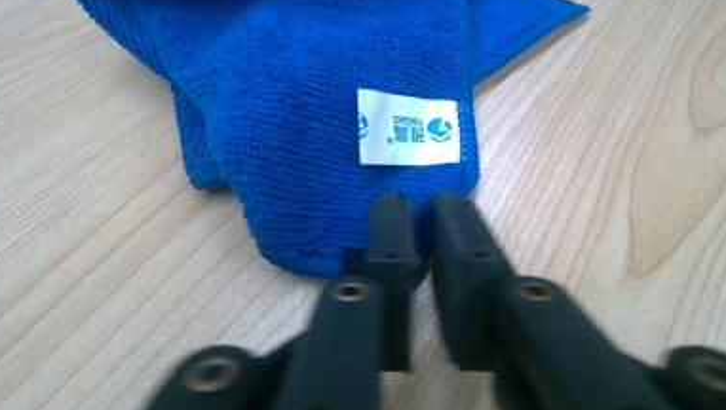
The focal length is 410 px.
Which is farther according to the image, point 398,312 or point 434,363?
point 434,363

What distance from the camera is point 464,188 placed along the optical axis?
10.5cm

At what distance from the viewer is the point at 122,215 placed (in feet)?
0.426

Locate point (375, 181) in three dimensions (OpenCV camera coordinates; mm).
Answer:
(3, -6, 100)

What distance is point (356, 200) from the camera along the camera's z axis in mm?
97

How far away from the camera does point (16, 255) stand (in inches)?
4.98

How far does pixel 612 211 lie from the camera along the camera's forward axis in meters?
0.115

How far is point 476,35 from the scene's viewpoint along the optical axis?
0.137 meters

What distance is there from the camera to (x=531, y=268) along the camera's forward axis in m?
0.110

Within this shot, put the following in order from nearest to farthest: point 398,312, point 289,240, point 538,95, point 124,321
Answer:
1. point 398,312
2. point 289,240
3. point 124,321
4. point 538,95

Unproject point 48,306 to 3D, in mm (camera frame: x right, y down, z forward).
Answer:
(-88, 28, 118)

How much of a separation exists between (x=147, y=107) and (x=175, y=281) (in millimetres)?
70

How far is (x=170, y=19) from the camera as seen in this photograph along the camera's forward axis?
0.119m

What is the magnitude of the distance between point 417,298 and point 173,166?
92 mm

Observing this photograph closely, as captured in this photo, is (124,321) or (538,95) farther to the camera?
(538,95)

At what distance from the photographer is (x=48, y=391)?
0.107m

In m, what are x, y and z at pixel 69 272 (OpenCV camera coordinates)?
(-0.085, 0.020, 0.122)

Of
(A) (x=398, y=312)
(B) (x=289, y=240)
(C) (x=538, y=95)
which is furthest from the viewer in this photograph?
(C) (x=538, y=95)

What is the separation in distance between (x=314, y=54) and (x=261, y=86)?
30mm

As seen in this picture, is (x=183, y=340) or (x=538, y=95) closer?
(x=183, y=340)

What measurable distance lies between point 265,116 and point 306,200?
0.068 feet

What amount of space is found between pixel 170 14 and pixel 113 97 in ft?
0.168

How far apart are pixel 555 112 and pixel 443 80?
4.6 centimetres
